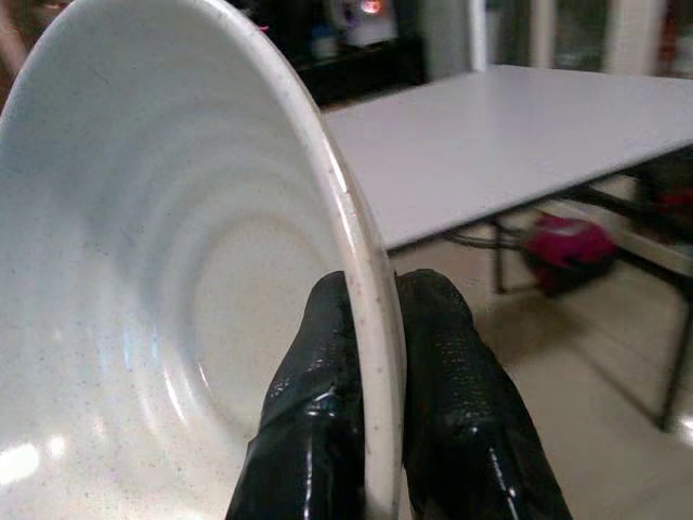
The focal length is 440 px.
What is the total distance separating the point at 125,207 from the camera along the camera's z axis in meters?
0.141

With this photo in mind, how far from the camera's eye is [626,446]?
865 millimetres

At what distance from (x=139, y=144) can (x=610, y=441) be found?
1.038m

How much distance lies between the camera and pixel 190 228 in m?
0.135

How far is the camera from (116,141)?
0.129m

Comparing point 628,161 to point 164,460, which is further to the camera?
point 628,161

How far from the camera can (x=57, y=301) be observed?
14.9 centimetres

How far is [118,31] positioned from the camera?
3.79 inches

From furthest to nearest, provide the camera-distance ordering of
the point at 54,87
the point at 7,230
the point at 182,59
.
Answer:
the point at 7,230
the point at 54,87
the point at 182,59

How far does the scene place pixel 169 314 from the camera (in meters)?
0.144

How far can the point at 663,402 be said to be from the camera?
85.2 cm

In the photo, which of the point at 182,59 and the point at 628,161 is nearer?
the point at 182,59

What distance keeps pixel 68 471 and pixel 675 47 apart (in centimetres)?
139.1

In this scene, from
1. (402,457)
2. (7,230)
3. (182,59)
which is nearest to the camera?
(402,457)

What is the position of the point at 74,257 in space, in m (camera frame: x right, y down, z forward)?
(-0.092, 0.001, 0.148)

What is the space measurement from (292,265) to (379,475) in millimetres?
65

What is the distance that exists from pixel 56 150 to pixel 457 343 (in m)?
0.132

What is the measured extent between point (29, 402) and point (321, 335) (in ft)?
0.438

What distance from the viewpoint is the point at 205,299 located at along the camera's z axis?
13.7cm

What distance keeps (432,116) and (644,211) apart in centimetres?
46.1

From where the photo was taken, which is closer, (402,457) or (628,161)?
(402,457)

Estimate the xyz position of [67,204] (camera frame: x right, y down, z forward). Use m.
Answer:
(-0.091, -0.017, 0.142)

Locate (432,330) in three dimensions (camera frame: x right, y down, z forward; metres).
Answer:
(0.013, 0.011, 0.066)
